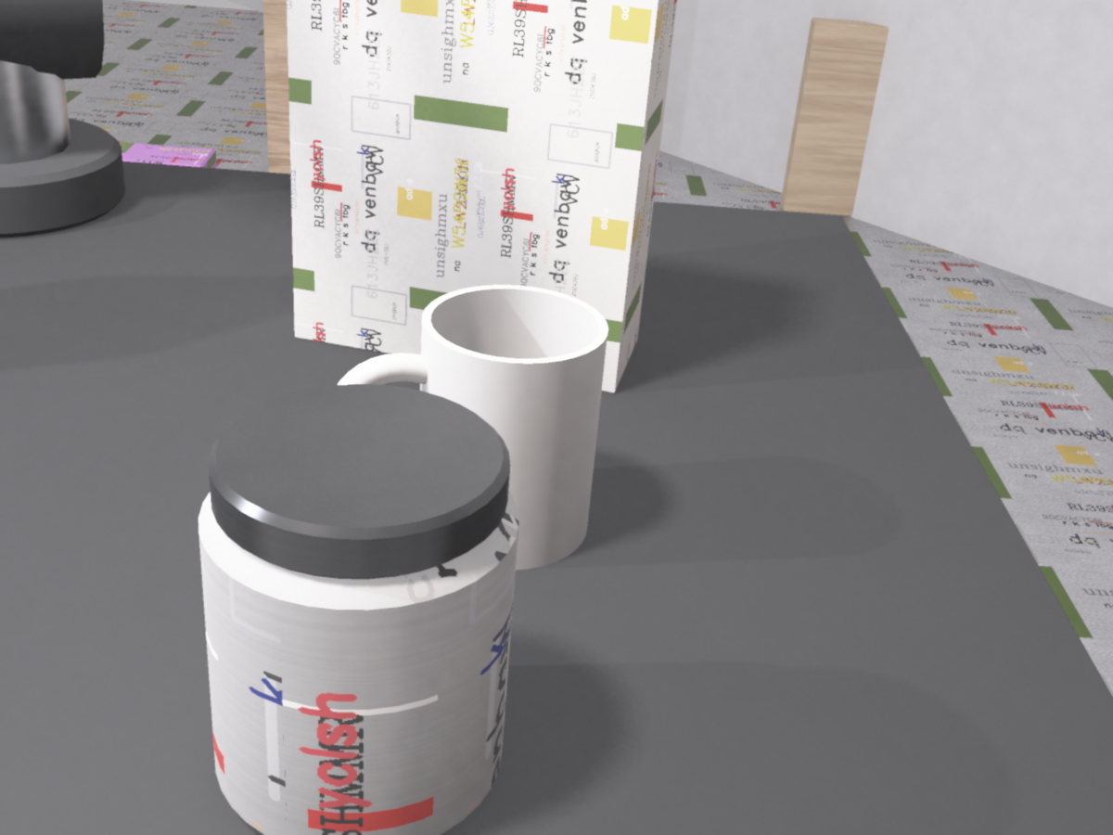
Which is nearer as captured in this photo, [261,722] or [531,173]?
[261,722]

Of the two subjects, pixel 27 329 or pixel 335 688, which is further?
pixel 27 329

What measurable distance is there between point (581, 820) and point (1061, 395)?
217.4cm

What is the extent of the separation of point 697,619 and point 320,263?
10.63 inches

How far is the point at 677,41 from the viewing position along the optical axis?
3.364m

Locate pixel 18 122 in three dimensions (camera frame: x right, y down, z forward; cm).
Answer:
(-30.6, -16.8, 71.9)

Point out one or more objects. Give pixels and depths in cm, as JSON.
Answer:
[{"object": "jar", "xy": [358, 610], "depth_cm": 30.3}]

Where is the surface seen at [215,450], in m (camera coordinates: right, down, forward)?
(-0.087, 0.008, 0.324)

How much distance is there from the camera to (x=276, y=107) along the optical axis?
2235 mm

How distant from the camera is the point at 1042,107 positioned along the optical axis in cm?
271.9

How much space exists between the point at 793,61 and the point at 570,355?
2881 mm

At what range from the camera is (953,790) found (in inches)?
15.34

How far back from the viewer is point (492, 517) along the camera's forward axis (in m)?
0.321

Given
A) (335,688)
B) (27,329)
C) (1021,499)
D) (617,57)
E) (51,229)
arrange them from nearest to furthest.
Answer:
(335,688)
(617,57)
(27,329)
(51,229)
(1021,499)

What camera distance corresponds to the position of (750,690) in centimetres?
42.4

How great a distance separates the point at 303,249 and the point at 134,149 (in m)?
1.886

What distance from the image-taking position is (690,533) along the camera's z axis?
0.505 metres

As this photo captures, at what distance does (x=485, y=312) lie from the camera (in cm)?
49.1
